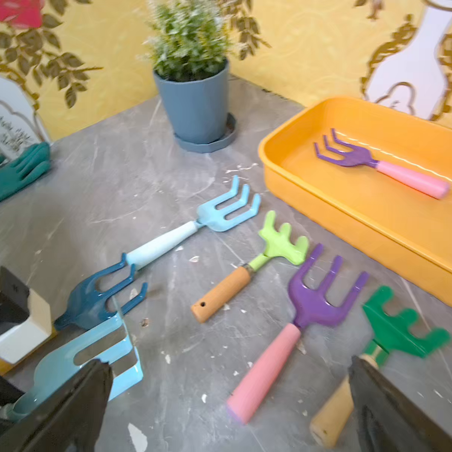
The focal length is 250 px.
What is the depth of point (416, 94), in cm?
44.8
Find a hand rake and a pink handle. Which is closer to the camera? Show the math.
Hand rake: pixel (393, 338), depth ≈ 27.4 cm
Pink handle: pixel (248, 396), depth ≈ 24.0 cm
Comparison: 24.0 < 27.4
Answer: pink handle
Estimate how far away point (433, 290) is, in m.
0.285
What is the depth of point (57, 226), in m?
0.409
